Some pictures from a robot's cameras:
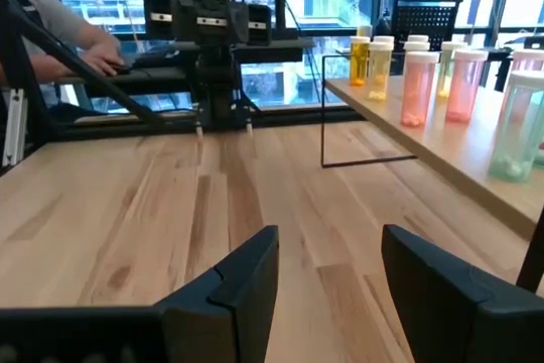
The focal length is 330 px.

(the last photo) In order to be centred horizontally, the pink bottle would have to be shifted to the left.
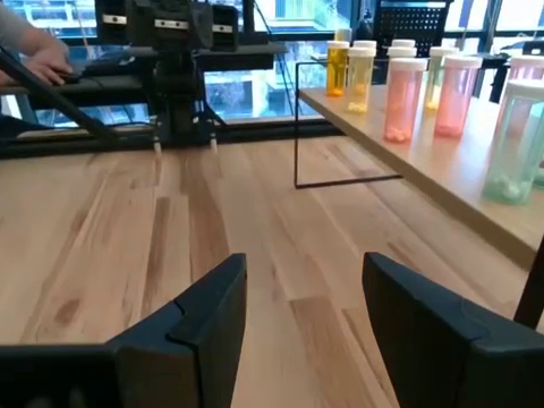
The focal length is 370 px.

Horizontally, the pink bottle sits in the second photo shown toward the right.
